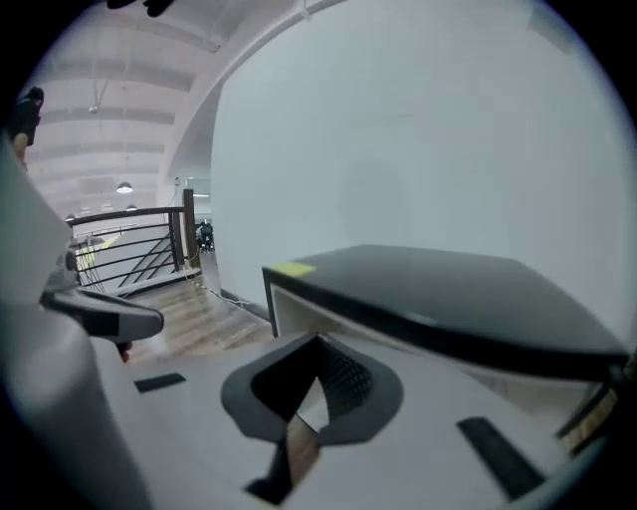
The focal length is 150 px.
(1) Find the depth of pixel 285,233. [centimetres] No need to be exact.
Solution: Approximately 66 cm.
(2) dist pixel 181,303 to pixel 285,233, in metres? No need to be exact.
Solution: Approximately 1.22 m.
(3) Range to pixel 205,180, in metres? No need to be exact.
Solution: Approximately 3.39 m.
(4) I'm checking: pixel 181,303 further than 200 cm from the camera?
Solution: No.
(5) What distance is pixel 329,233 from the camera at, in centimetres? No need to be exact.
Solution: Approximately 54 cm.
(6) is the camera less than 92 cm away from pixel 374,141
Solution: Yes.
